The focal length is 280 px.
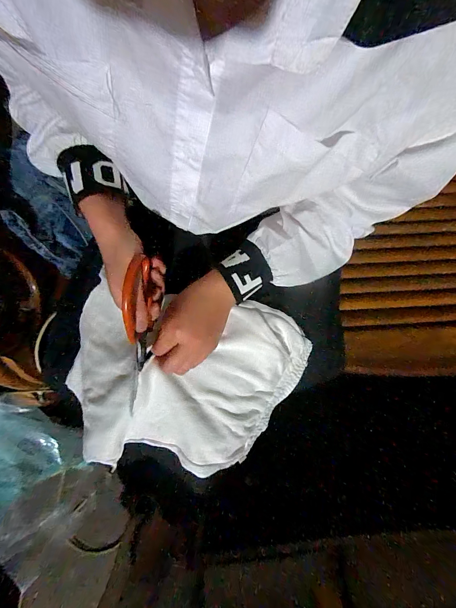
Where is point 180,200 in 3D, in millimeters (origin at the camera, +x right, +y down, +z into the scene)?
(-54, -118, 314)

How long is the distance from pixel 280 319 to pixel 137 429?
26.0 centimetres

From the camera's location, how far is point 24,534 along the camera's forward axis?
55.1 centimetres

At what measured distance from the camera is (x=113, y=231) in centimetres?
31.5

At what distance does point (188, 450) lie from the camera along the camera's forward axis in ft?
1.254

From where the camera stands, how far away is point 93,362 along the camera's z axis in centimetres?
42.2

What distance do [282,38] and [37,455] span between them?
824mm

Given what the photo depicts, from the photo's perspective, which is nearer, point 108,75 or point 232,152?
point 108,75

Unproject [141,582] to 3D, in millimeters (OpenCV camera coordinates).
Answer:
(-184, 597, 592)

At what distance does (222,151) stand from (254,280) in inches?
6.09

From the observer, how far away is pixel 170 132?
24.6cm

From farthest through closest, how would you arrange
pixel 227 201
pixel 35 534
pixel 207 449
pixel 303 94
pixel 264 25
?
1. pixel 35 534
2. pixel 207 449
3. pixel 227 201
4. pixel 303 94
5. pixel 264 25

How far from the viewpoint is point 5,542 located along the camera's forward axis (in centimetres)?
53.0

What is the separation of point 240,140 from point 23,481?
2.554 ft

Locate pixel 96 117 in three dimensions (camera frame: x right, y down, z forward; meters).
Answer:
(-0.108, -0.153, 0.227)

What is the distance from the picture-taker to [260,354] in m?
0.414

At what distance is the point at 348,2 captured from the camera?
0.432 feet

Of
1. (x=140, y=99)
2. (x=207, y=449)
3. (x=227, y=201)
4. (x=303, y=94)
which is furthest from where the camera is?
(x=207, y=449)

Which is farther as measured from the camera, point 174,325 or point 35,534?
point 35,534

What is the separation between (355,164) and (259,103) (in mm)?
98

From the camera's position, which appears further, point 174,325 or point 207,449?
point 207,449

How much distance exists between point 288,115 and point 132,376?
1.075ft

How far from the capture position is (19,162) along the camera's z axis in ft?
1.598
